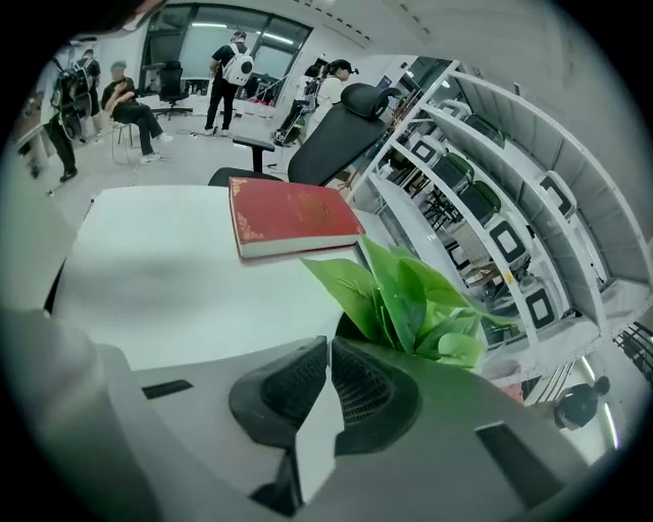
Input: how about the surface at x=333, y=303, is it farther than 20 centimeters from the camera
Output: yes
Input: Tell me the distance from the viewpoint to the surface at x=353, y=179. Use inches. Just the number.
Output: 89.9
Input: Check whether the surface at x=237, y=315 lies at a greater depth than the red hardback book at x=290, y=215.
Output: no
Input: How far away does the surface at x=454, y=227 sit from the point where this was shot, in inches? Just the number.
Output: 84.4
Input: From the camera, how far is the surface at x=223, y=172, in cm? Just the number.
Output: 68.5
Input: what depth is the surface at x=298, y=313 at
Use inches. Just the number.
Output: 9.3
